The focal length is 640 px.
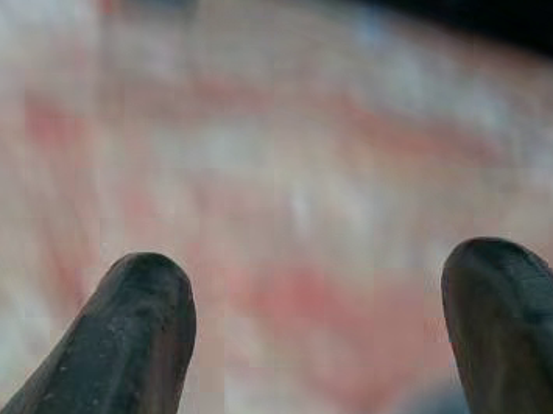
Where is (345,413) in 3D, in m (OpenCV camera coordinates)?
(0.023, 0.068, 0.205)

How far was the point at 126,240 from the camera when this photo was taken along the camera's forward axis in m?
0.255

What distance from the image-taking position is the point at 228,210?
0.960ft

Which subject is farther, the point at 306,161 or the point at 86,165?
the point at 306,161

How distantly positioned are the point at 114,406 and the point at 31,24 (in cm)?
42.6

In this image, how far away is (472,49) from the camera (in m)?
0.726

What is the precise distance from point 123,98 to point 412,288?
0.200m

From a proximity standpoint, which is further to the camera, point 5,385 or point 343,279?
point 343,279

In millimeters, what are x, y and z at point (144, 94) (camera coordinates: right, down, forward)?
(-79, -66, 380)

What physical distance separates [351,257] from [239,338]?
3.22 inches

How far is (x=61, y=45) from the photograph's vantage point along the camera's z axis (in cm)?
41.5

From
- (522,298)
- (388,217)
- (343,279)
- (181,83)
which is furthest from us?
(181,83)

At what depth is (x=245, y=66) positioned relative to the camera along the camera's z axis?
469mm

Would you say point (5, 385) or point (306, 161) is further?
point (306, 161)

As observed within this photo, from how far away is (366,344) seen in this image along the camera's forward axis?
23.8 cm

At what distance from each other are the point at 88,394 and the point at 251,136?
12.27 inches

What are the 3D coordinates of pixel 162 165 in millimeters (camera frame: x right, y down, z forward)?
(-56, -20, 313)

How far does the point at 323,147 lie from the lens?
38.2 centimetres

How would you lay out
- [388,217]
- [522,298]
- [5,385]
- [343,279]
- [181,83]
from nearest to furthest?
[522,298], [5,385], [343,279], [388,217], [181,83]

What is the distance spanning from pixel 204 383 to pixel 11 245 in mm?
93

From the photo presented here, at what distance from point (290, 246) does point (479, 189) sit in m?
0.161

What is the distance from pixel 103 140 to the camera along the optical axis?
12.55 inches

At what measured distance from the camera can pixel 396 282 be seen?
0.911 feet
